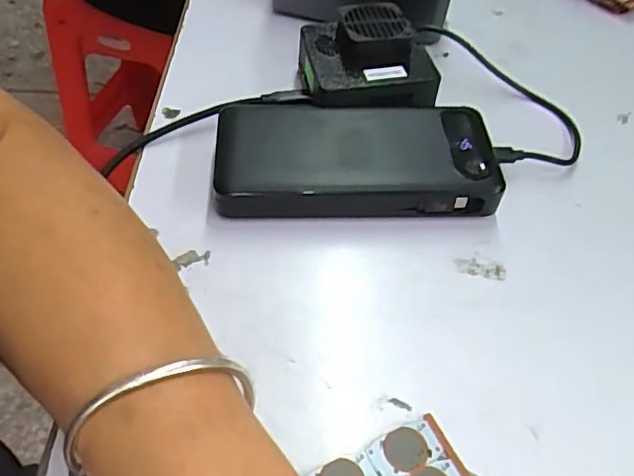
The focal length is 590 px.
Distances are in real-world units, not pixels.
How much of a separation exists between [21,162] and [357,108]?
7.59 inches

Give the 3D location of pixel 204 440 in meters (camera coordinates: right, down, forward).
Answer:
(-0.036, 0.064, 0.188)

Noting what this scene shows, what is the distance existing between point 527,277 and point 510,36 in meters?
0.244

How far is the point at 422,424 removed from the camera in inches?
10.00

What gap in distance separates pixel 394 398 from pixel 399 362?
0.059ft

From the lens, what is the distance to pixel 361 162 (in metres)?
0.324

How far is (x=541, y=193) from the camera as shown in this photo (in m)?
0.353

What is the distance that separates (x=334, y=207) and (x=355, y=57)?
0.111 meters

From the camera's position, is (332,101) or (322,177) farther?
(332,101)

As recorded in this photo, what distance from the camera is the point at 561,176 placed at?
36.6 cm

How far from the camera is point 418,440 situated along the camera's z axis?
0.250m

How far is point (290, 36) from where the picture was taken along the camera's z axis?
494 millimetres

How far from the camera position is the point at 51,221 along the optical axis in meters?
0.234

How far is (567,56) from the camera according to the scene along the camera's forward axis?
46.3 cm

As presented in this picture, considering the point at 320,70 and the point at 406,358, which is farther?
the point at 320,70

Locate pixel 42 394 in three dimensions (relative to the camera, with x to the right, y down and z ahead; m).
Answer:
(-0.100, 0.057, 0.215)

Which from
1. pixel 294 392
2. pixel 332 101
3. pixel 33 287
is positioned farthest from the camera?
pixel 332 101

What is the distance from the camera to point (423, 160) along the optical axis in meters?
0.329

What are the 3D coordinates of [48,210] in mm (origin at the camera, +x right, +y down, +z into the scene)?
(-107, -11, 235)

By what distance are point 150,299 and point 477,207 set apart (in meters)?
0.191

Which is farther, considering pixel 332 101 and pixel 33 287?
pixel 332 101

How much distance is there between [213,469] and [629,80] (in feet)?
1.373

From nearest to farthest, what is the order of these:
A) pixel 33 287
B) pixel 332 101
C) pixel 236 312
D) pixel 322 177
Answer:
pixel 33 287
pixel 236 312
pixel 322 177
pixel 332 101
